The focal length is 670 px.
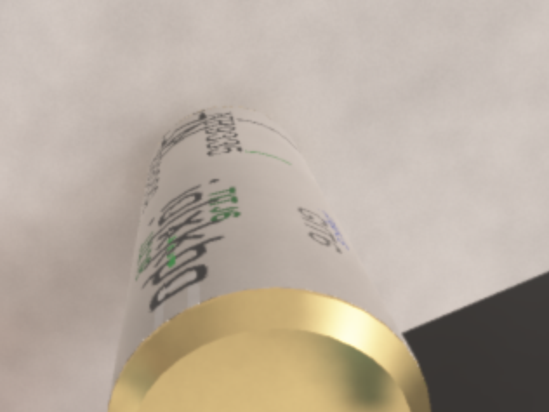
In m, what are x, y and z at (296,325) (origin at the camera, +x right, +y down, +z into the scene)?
(0.003, 0.018, 0.099)

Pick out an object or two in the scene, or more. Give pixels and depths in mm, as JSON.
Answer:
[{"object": "can", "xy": [251, 350], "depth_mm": 99}]

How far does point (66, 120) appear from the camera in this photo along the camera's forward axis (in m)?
0.216

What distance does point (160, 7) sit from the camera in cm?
20.7

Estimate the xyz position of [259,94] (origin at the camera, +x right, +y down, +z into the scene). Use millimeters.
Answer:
(-5, -37, 221)

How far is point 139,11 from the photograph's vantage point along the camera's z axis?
0.207 metres

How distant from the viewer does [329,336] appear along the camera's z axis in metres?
0.100

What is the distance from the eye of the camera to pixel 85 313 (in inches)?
9.53

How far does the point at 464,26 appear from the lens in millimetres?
222

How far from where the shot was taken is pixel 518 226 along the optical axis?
0.821ft

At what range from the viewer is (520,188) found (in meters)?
0.245
